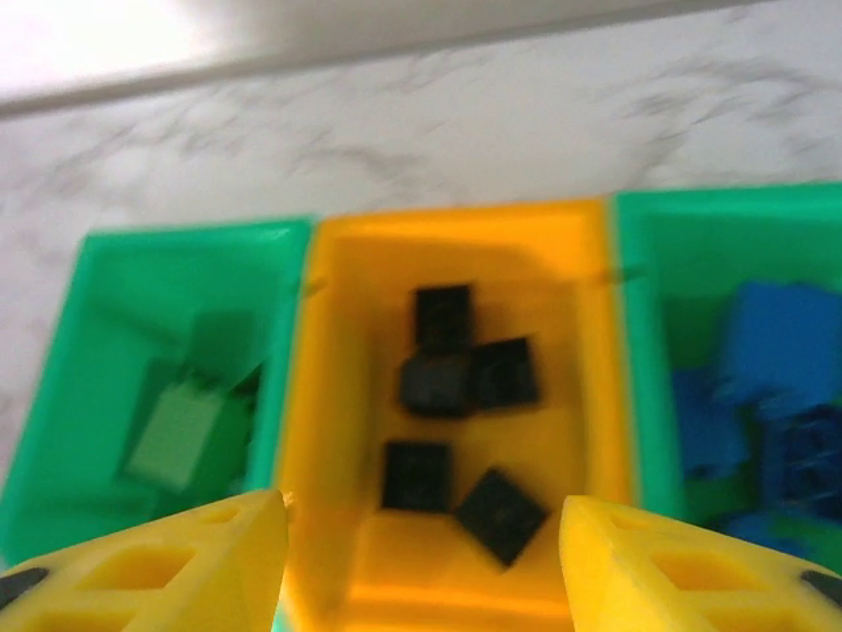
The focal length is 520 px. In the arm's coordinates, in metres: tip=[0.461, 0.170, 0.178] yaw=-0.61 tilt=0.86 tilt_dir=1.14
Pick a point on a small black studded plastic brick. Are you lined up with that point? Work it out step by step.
Small black studded plastic brick: pixel (497, 514)
Where the gripper would land if lowered vertically: (492, 536)
Error right in the image ≈ 0.003 m
Error up in the image ≈ 0.008 m
Image right, in the arm's axes = (cos(yaw), sin(yaw)) = (cos(-0.61), sin(-0.61)) = (0.820, -0.573)
Image up, in the arm's axes = (-sin(yaw), cos(yaw)) = (0.573, 0.820)
Move = error right * image right + error up * image up = 0.003 * (0.820, -0.573) + 0.008 * (0.573, 0.820) = (0.007, 0.005) m
Goal = tip + move = (0.461, 0.170) + (0.007, 0.005) = (0.468, 0.175) m
Length of the move = sqrt(0.007^2 + 0.005^2) = 0.009 m
Lined up (within 0.02 m)? 0.009 < 0.02, so yes
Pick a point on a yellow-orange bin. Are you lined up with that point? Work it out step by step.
Yellow-orange bin: pixel (370, 566)
Where the gripper would land if lowered vertically: (492, 536)
Error right in the image ≈ -0.058 m
Error up in the image ≈ -0.013 m
Image right, in the arm's axes = (cos(yaw), sin(yaw)) = (cos(-0.61), sin(-0.61)) = (0.820, -0.573)
Image up, in the arm's axes = (-sin(yaw), cos(yaw)) = (0.573, 0.820)
Move = error right * image right + error up * image up = -0.058 * (0.820, -0.573) + (-0.013) * (0.573, 0.820) = (-0.055, 0.023) m
Goal = tip + move = (0.461, 0.170) + (-0.055, 0.023) = (0.406, 0.193) m
Length of the move = sqrt((-0.055)^2 + 0.023^2) = 0.060 m
Lined up (within 0.02 m)? 0.060 >= 0.02, so no
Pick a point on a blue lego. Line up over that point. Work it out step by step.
Blue lego: pixel (782, 358)
Where the gripper would land if lowered vertically: (492, 536)
Error right in the image ≈ 0.107 m
Error up in the image ≈ 0.055 m
Image right, in the arm's axes = (cos(yaw), sin(yaw)) = (cos(-0.61), sin(-0.61)) = (0.820, -0.573)
Image up, in the arm's axes = (-sin(yaw), cos(yaw)) = (0.573, 0.820)
Move = error right * image right + error up * image up = 0.107 * (0.820, -0.573) + 0.055 * (0.573, 0.820) = (0.119, -0.016) m
Goal = tip + move = (0.461, 0.170) + (0.119, -0.016) = (0.580, 0.154) m
Length of the move = sqrt(0.119^2 + (-0.016)^2) = 0.120 m
Already lined up (within 0.02 m)? 0.120 >= 0.02, so no
